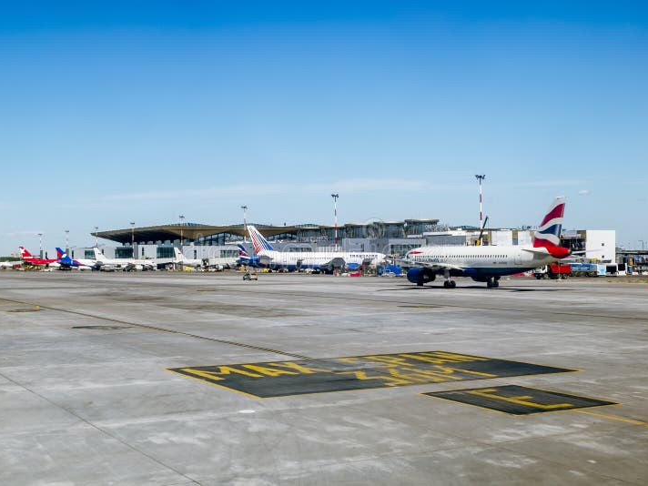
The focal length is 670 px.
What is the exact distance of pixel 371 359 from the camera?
69.1 feet

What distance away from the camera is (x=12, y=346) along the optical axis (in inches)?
962

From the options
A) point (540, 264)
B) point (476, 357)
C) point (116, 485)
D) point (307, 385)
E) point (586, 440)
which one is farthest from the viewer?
point (540, 264)

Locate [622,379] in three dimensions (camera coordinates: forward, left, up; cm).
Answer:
(1749, -782, -356)

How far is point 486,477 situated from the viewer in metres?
9.56

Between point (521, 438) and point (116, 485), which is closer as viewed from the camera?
point (116, 485)

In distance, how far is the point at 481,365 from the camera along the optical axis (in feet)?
65.4

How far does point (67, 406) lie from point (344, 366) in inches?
324

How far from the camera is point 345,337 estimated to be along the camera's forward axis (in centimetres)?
2734

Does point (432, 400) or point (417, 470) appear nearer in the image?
point (417, 470)

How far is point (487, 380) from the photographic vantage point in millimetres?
17297

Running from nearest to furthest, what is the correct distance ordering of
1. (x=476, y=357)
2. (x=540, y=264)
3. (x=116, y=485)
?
(x=116, y=485) < (x=476, y=357) < (x=540, y=264)

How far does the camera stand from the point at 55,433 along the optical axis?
39.3 feet

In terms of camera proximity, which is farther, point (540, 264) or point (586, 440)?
point (540, 264)

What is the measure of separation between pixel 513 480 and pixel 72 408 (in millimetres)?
9295

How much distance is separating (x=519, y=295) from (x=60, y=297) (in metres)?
38.7

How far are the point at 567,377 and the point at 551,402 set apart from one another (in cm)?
355

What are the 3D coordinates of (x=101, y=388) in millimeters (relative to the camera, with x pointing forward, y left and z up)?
(16378, 5496, -3587)

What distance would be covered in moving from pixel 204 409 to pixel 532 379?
346 inches

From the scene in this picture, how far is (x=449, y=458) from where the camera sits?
10.5 meters

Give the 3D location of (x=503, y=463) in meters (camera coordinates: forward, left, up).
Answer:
(10.22, -2.75, -3.38)

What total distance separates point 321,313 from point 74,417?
85.4 feet

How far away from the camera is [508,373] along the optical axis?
726 inches
